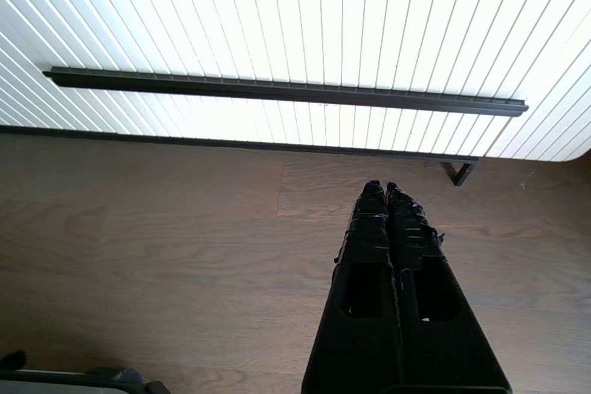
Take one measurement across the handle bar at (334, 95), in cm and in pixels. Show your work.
True size: about 60.2 cm
Edge pixels: (44, 76), (528, 108)
Size in the image = sqrt((528 - 44)^2 + (108 - 76)^2) = 485 px
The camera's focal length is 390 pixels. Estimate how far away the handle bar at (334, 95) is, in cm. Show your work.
Depth = focal length * true size / size in the image = 390 * 60.2 / 485 = 48.4 cm
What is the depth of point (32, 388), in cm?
38.4
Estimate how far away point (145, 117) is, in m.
0.593
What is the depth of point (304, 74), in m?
0.469
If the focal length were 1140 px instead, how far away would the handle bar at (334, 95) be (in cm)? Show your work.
Depth = focal length * true size / size in the image = 1140 * 60.2 / 485 = 141.5 cm
